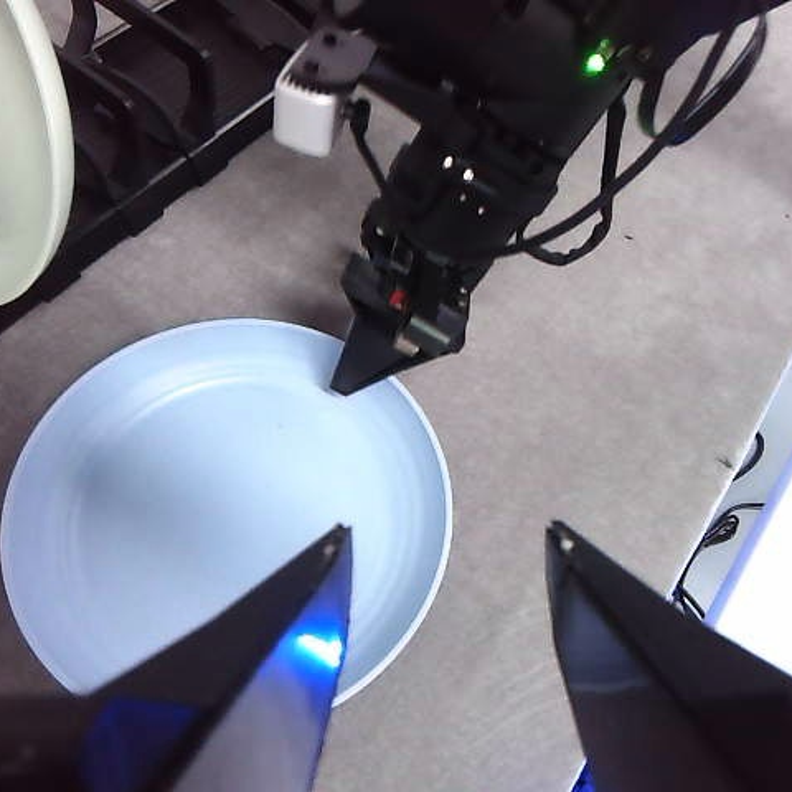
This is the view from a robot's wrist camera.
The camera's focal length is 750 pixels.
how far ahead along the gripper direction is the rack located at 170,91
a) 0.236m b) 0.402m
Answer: b
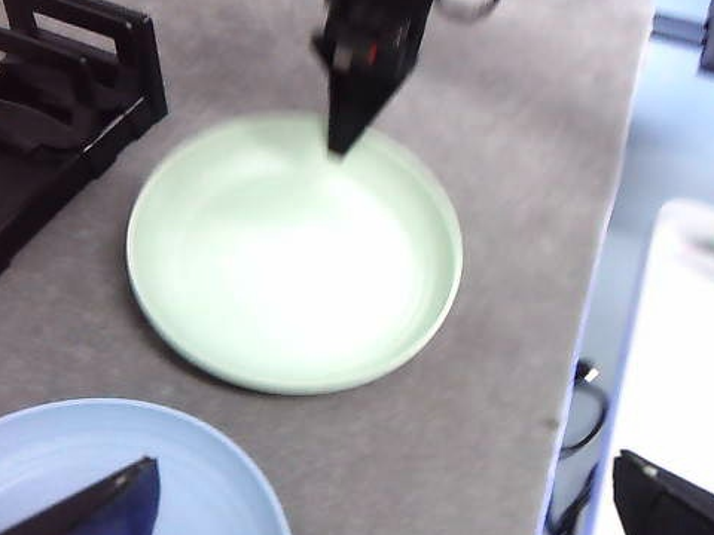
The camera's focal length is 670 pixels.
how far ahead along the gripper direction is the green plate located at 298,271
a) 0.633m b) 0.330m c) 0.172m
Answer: b
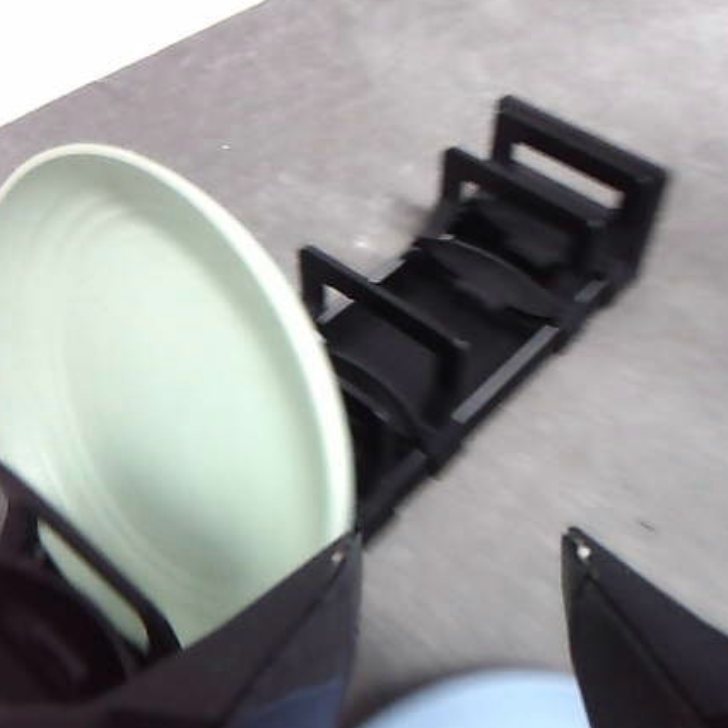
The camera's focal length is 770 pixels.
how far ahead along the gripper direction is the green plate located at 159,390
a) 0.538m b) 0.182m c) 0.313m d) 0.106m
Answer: b
